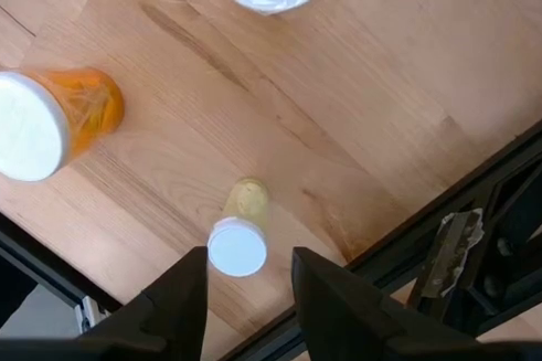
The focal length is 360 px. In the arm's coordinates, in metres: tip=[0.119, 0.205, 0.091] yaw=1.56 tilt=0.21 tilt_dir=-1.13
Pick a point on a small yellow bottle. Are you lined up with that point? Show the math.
Small yellow bottle: at (238, 236)
Going straight down, the gripper lands at: (274, 156)
Offset right in the image ≈ -0.010 m
Offset up in the image ≈ -0.015 m
Image right, in the arm's axes = (cos(yaw), sin(yaw)) = (cos(1.56), sin(1.56)) = (0.011, 1.000)
Image up, in the arm's axes = (-sin(yaw), cos(yaw)) = (-1.000, 0.011)
Move = offset right × image right + offset up × image up = -0.010 × (0.011, 1.000) + (-0.015) × (-1.000, 0.011) = (0.015, -0.010) m
Target = tip + move = (0.119, 0.205) + (0.015, -0.010) = (0.134, 0.195) m
Length of the move = √(0.015² + (-0.010)²) = 0.018 m
Lined up (within 0.02 m)? 0.018 < 0.02, so yes
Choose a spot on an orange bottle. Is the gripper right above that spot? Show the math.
Orange bottle: at (34, 117)
Going straight down, the gripper lands at: (274, 156)
Offset right in the image ≈ -0.089 m
Offset up in the image ≈ 0.033 m
Image right, in the arm's axes = (cos(yaw), sin(yaw)) = (cos(1.56), sin(1.56)) = (0.011, 1.000)
Image up, in the arm's axes = (-sin(yaw), cos(yaw)) = (-1.000, 0.011)
Move = offset right × image right + offset up × image up = -0.089 × (0.011, 1.000) + 0.033 × (-1.000, 0.011) = (-0.034, -0.089) m
Target = tip + move = (0.119, 0.205) + (-0.034, -0.089) = (0.085, 0.116) m
Length of the move = √((-0.034)² + (-0.089)²) = 0.095 m
Lined up (within 0.02 m)? 0.095 ≥ 0.02, so no
